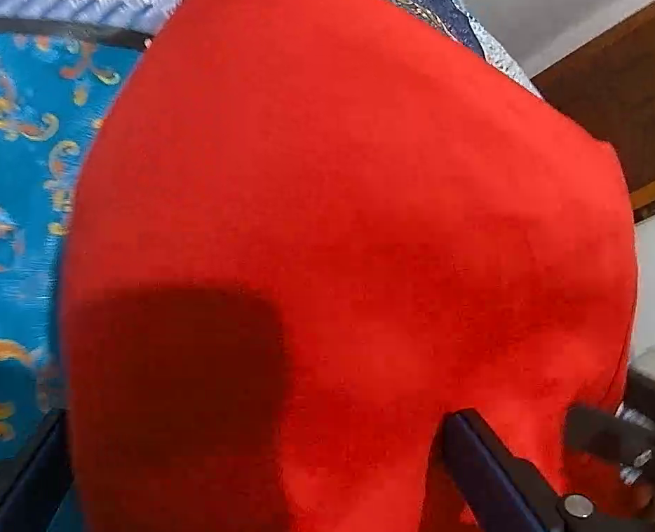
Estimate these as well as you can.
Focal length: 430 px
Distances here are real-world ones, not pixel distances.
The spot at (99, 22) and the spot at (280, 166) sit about 9.5 cm from each other.
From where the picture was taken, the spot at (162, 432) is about 8.1 cm away.
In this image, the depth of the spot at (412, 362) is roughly 10.5 cm.
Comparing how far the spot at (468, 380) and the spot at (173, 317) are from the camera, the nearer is the spot at (173, 317).
